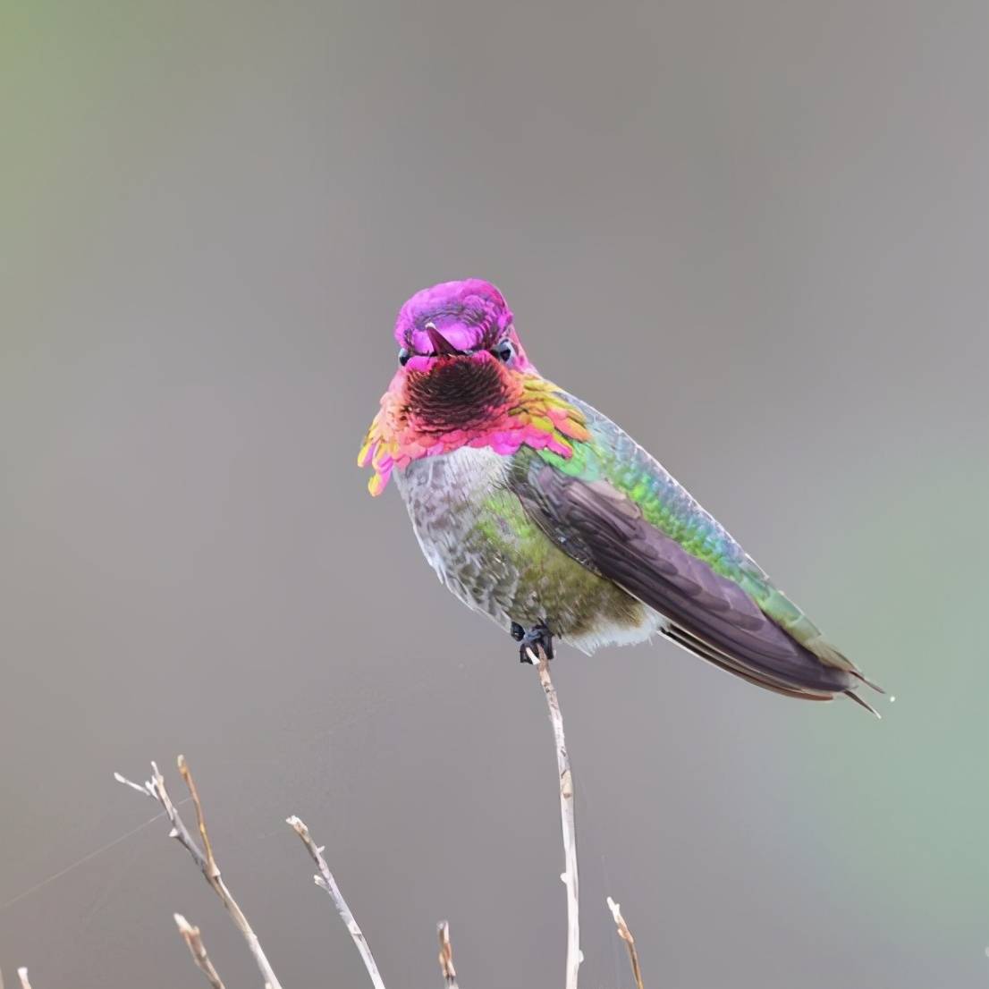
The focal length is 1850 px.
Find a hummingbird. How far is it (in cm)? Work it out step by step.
Position in the image: (568, 511)
Endpoints: (398, 373), (873, 709)
Size in pixels = √((873 - 398)² + (709 - 373)²) = 582 px
Physical size ≈ 7.2 cm
Distance = focal length · physical size / size in pixels = 1850 · 7.2 / 582 = 22.9 cm
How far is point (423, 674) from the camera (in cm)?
28.2
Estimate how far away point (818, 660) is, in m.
0.227
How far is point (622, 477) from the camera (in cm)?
23.3
